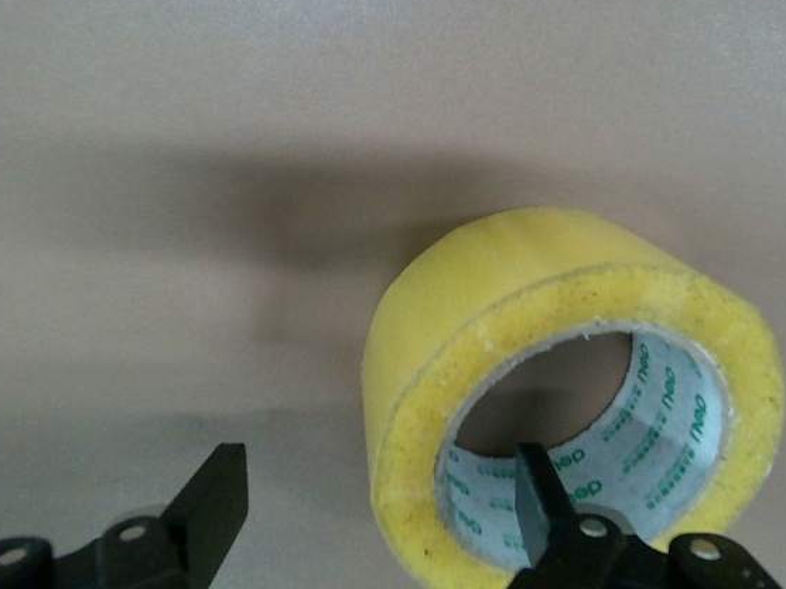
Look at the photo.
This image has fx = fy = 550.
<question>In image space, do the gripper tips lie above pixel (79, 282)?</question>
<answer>no</answer>
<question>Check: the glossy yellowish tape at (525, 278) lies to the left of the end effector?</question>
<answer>no</answer>
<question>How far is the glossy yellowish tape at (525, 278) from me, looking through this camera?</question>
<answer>11.6 cm</answer>
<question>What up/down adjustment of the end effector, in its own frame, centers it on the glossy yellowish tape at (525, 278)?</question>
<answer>6.1 cm up</answer>
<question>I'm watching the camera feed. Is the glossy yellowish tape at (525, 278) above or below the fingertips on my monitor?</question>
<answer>above</answer>
